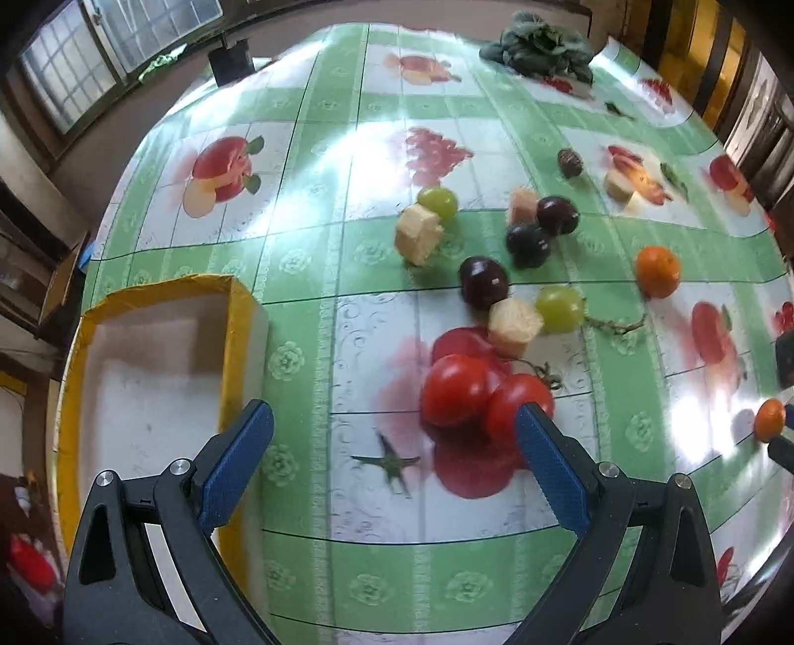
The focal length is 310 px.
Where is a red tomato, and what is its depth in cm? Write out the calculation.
Position in the image: (453, 395)
Endpoints: (454, 354), (454, 424)
Size in pixels = 424 - 354 = 70 px
Real size ≈ 3.1 cm
Distance from the camera = focal length × real size / size in pixels = 310 × 3.1 / 70 = 13.7 cm
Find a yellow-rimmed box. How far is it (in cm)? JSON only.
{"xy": [164, 363], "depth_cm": 16.9}
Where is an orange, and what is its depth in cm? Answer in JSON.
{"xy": [651, 281], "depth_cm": 14.3}
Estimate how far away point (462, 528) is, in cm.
12.0
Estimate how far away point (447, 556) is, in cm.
11.5
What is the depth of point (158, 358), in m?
0.17
